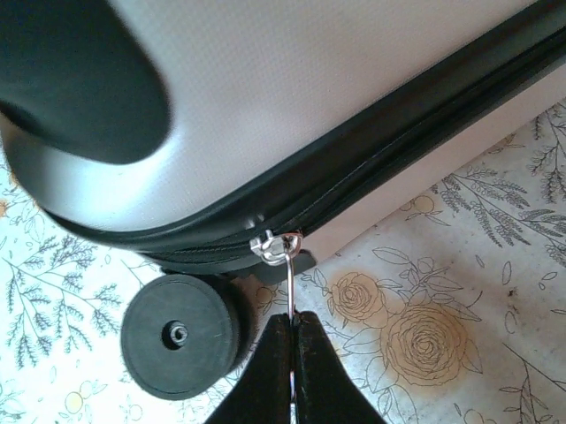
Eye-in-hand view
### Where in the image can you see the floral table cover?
<442, 336>

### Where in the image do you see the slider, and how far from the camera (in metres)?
<274, 246>, 0.102 meters

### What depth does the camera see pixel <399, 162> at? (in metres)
0.107 meters

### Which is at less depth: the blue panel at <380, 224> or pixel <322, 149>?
no blue panel in view

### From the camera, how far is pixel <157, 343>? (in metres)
0.169 meters

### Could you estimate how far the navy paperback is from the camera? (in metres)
no navy paperback visible

